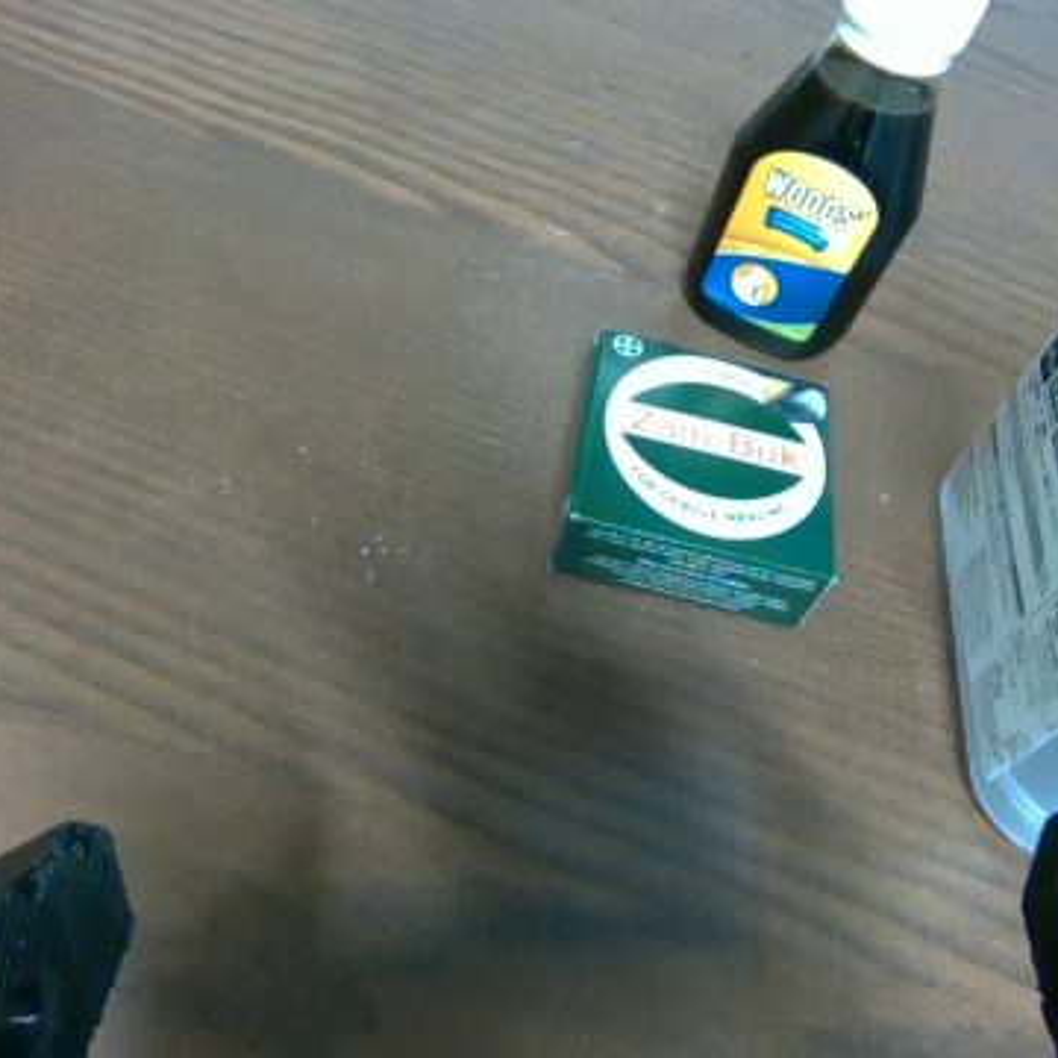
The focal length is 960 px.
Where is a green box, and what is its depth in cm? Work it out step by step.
Pixel: (703, 480)
Edges: (573, 448), (833, 508)
Size in pixels = √((833 - 573)² + (508 - 448)²) = 267 px
True size ≈ 6.4 cm
Depth = focal length · true size / size in pixels = 960 · 6.4 / 267 = 23.0 cm
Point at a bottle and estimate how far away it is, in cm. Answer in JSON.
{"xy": [812, 204], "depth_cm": 25.0}
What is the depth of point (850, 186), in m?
0.244
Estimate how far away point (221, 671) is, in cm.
20.6
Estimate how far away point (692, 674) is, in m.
0.227
